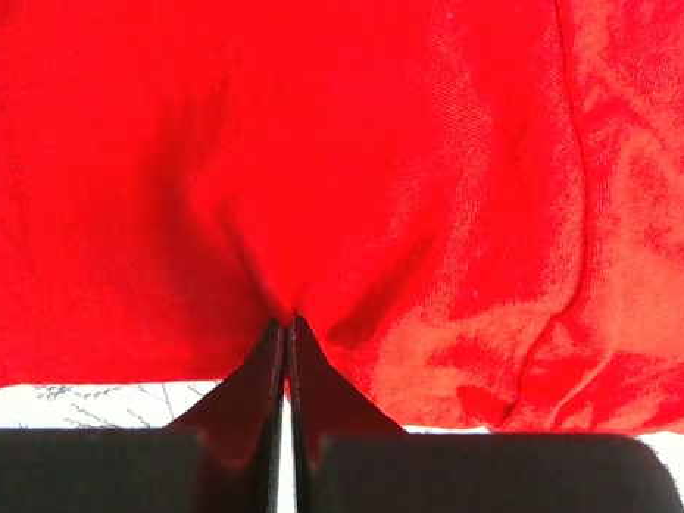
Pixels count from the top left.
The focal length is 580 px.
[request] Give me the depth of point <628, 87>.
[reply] 123 mm
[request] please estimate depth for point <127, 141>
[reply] 112 mm
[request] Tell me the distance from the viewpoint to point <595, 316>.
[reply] 154 mm
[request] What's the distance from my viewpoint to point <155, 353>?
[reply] 142 mm
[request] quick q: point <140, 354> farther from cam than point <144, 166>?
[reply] yes
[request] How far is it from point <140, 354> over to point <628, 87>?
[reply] 126 mm
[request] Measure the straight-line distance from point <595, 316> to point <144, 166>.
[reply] 117 mm
